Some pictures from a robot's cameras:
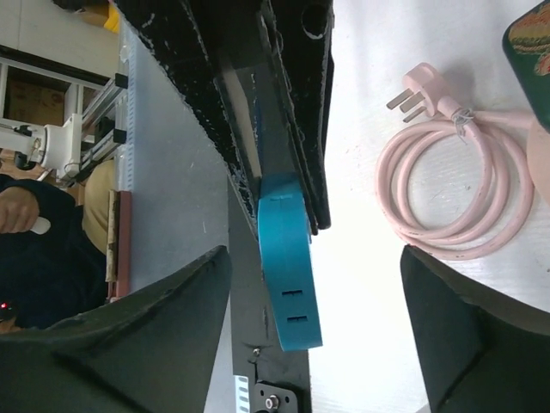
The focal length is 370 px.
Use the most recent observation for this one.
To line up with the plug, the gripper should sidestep right.
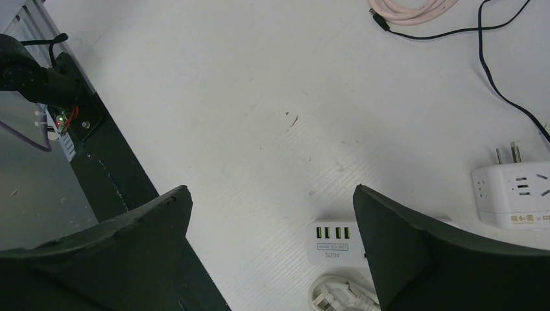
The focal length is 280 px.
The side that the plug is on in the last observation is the right.
